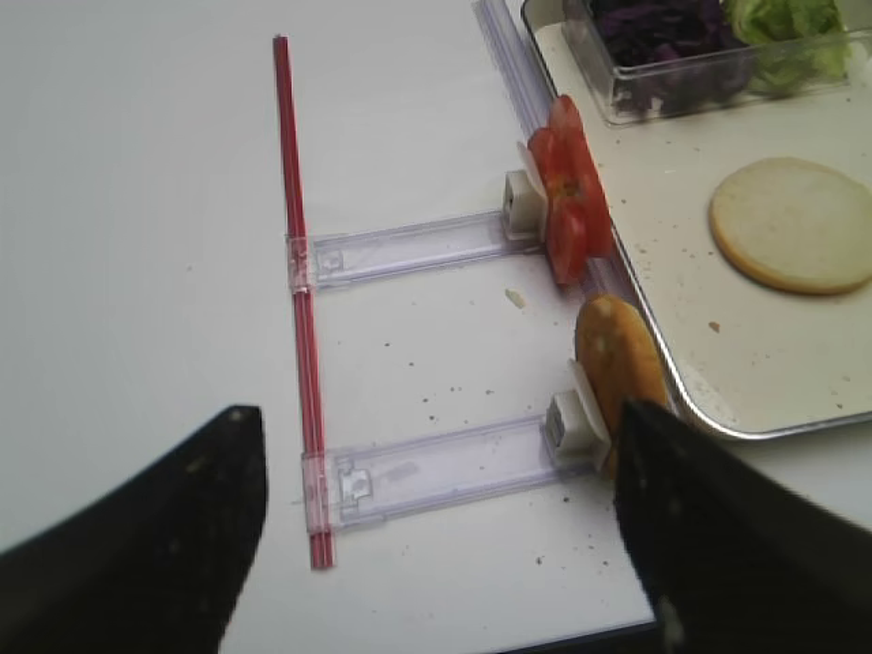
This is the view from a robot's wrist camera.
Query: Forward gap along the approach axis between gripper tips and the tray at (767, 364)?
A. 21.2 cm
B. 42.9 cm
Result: A
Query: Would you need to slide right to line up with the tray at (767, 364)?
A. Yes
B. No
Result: A
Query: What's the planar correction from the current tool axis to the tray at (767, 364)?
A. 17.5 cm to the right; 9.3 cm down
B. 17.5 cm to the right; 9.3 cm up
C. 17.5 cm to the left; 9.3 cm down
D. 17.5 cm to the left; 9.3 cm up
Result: A
